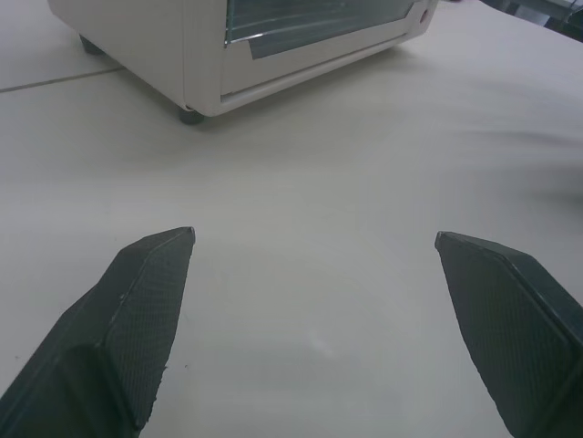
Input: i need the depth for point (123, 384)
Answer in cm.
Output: 6.1 centimetres
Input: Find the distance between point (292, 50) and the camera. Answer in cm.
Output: 24.1 centimetres
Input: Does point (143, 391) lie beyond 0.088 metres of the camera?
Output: No
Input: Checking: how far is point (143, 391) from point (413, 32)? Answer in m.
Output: 0.406 metres
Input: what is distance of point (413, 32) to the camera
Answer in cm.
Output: 36.7 centimetres
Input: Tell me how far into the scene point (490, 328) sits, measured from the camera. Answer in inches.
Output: 3.0 inches
